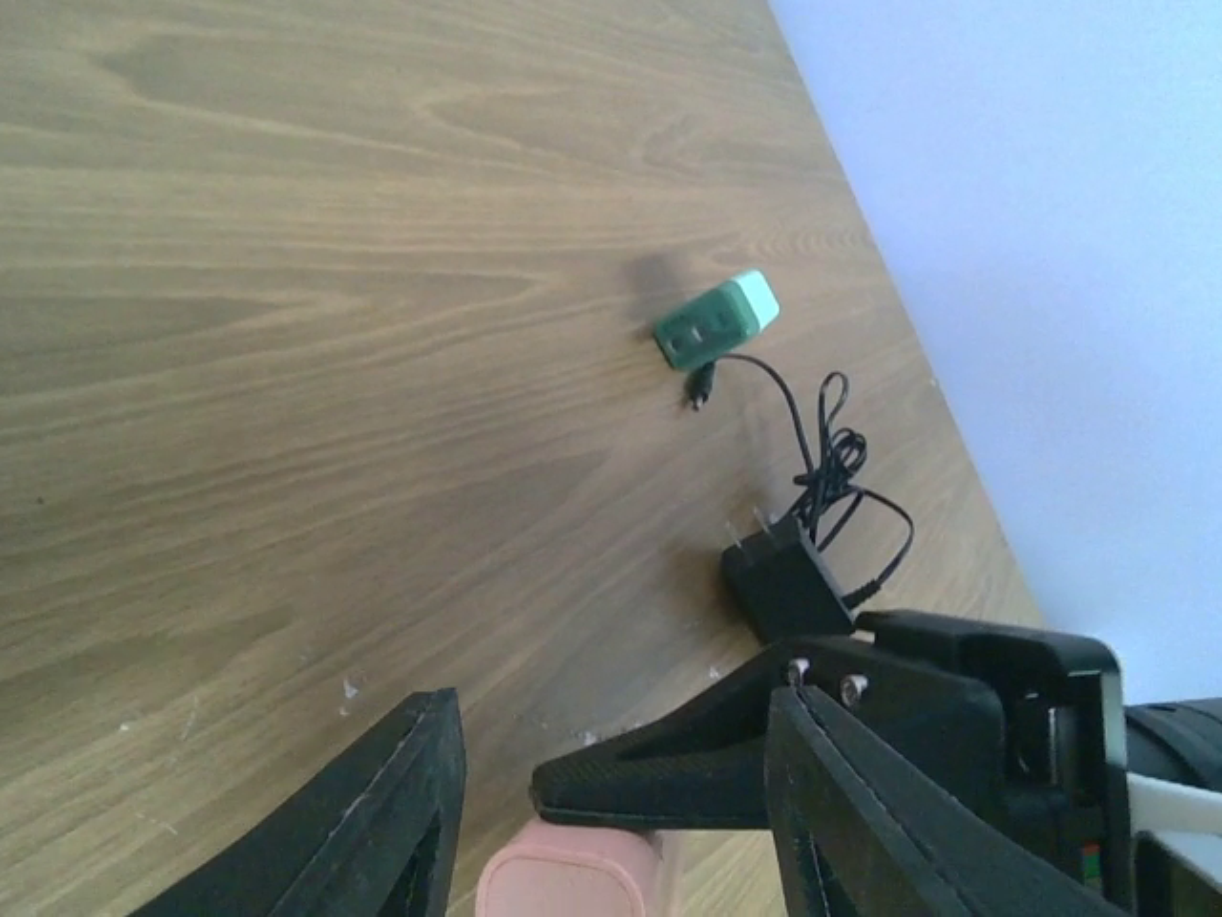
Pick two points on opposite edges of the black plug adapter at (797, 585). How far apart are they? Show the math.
Physical size ~ 3.8 cm
Edge pixels: (745, 614), (826, 570)
Apparent size = sqrt((826 - 745)**2 + (614 - 570)**2) = 92 px
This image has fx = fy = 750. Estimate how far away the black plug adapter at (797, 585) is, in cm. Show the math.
Depth = focal length * physical size / apparent size = 750 * 3.8 / 92 = 31.0 cm
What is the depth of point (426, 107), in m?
0.27
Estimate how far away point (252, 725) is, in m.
0.17
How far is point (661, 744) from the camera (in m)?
0.15
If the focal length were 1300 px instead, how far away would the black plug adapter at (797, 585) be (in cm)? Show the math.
Depth = focal length * physical size / apparent size = 1300 * 3.8 / 92 = 53.7 cm
